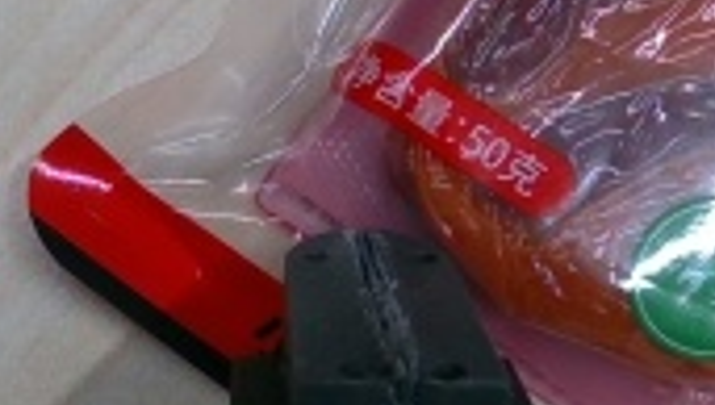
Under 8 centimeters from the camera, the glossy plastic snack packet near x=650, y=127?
no

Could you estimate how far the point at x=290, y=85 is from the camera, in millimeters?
It's about 124 millimeters away.

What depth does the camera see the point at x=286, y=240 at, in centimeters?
That's 10.6 centimeters.

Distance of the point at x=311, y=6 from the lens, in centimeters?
I'd say 12.8 centimeters.

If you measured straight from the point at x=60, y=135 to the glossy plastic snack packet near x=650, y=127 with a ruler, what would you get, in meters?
Roughly 0.069 meters in a straight line.

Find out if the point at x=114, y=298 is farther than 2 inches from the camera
yes

